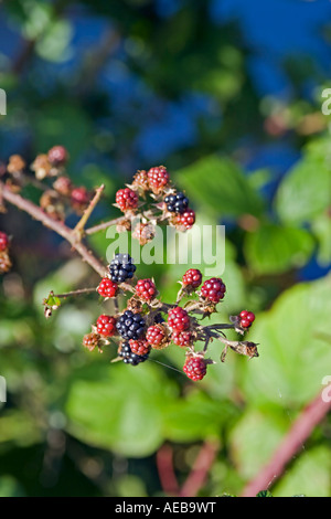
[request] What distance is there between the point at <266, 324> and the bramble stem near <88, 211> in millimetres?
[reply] 300 mm
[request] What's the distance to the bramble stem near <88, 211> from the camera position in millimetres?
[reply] 547 mm
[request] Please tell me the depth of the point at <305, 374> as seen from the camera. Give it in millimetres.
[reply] 777 mm
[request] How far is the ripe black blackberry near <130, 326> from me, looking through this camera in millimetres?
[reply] 493 mm
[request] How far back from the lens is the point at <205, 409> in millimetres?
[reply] 810 mm
